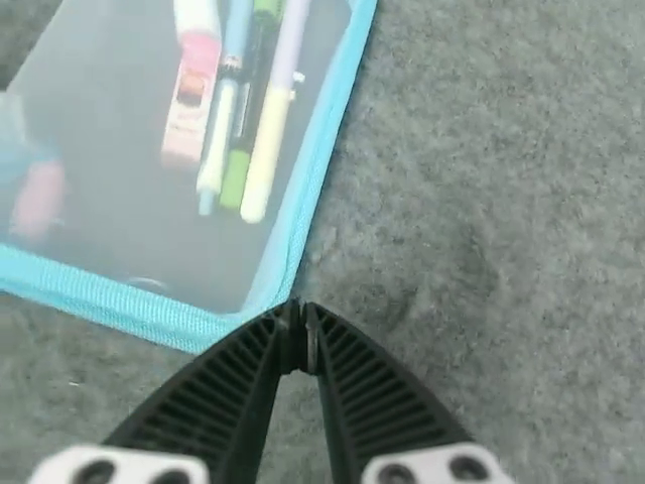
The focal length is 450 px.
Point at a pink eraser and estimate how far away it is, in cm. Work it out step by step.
Location: (184, 136)
Endpoints: (173, 97), (210, 103)
Span in the image = √((210 - 173)² + (103 - 97)²) = 37 px
Actual span ≈ 1.7 cm
Depth = focal length × actual span / span in the image = 450 × 1.7 / 37 = 20.7 cm
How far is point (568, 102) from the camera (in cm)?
27.3
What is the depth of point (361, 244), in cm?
22.1
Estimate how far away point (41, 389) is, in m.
0.17
